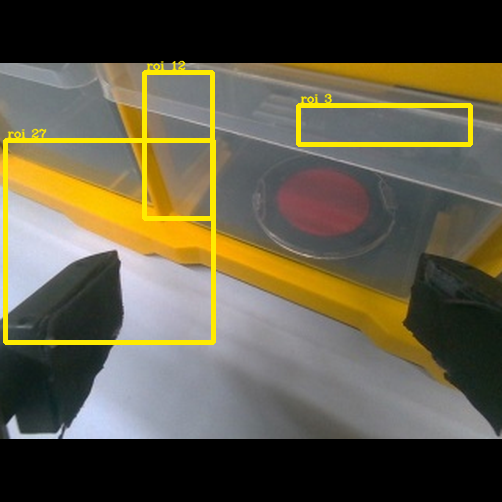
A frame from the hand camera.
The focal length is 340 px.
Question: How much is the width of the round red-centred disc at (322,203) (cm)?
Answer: 3.1 centimeters

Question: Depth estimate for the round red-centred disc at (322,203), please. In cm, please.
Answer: 10.7 centimeters

